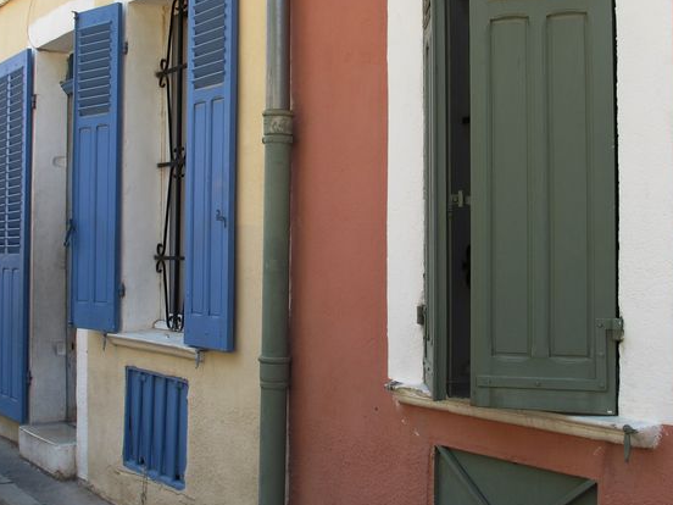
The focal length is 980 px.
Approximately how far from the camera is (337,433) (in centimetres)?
432

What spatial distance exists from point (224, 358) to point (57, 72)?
3.52 metres

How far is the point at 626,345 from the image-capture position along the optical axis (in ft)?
10.4

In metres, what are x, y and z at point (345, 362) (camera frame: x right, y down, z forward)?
(0.04, 0.48, 4.28)

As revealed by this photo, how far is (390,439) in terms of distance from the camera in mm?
4037

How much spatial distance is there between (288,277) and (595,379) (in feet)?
5.76

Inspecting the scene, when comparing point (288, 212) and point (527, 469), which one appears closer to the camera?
point (527, 469)

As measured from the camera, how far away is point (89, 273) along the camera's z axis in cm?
619

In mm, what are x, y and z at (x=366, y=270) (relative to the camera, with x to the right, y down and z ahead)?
(126, 75, 4166)

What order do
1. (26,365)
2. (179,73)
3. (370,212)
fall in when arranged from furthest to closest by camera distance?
(26,365), (179,73), (370,212)

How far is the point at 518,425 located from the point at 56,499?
12.3ft

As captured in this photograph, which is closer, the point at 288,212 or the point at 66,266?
the point at 288,212

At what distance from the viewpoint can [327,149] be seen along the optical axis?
440 cm

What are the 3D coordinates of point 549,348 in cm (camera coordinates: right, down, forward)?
(70, 32, 327)

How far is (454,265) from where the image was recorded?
380cm

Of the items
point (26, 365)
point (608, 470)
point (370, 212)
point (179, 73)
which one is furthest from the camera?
point (26, 365)

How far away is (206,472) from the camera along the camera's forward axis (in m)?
5.13

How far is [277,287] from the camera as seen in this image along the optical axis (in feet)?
14.9

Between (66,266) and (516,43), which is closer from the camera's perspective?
(516,43)

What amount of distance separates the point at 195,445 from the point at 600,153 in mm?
2921

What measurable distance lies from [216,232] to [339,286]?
0.95 meters

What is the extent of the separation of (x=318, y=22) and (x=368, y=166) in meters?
0.78

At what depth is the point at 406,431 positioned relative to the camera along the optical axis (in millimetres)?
3959
